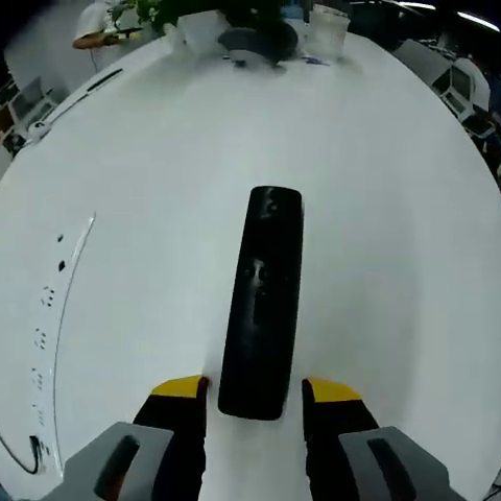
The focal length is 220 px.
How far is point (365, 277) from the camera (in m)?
0.154
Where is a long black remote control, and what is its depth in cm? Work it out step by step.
Location: (262, 302)
Endpoints: (232, 298), (297, 307)
Span in pixels = √((297 - 232)² + (307 - 298)²) = 66 px
True span ≈ 4.1 cm
Distance = focal length × true span / span in pixels = 220 × 4.1 / 66 = 13.7 cm
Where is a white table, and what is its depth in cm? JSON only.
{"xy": [403, 240], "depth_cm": 16.5}
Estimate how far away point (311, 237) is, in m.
0.164
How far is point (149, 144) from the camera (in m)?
0.201
